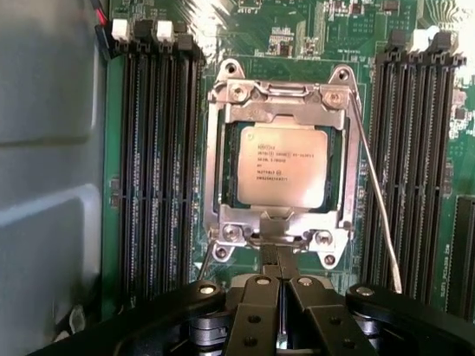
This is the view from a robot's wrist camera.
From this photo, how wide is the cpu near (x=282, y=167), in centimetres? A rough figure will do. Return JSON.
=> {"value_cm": 4}
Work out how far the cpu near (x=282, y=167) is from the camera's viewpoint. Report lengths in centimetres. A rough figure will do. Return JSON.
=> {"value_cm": 16}
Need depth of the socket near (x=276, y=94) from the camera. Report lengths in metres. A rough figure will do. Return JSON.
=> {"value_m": 0.16}
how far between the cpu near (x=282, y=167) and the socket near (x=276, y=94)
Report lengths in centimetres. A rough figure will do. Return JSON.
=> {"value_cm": 4}
